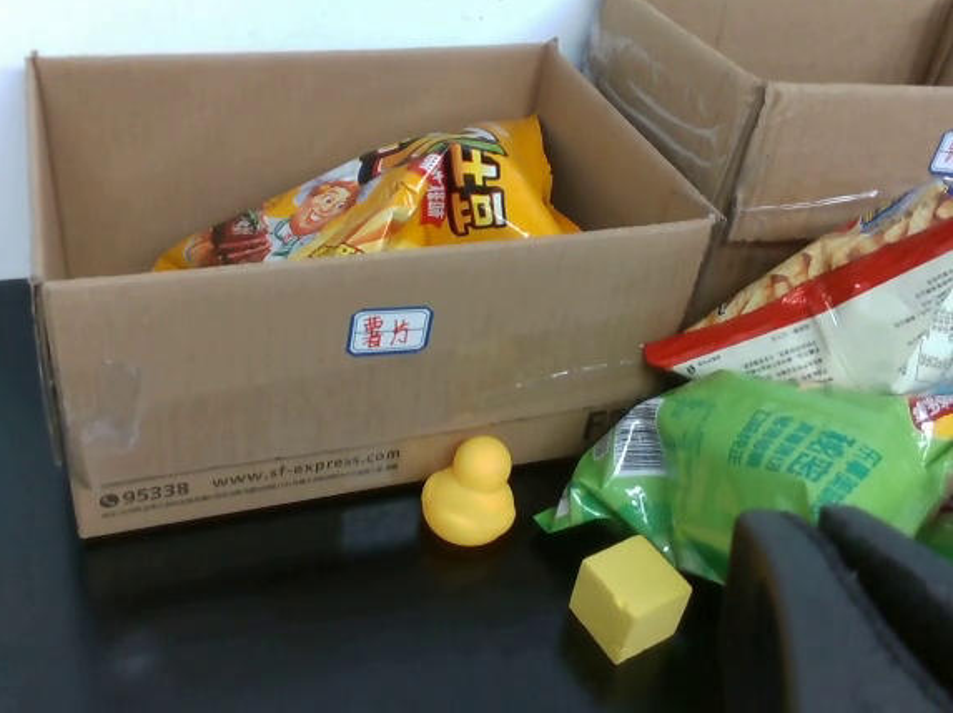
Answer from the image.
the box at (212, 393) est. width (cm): 30.7
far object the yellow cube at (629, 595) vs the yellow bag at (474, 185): yellow bag
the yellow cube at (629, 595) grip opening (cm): 4.9
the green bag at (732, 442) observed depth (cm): 45.0
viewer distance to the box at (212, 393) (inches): 17.6
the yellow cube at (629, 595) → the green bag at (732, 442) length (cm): 8.3
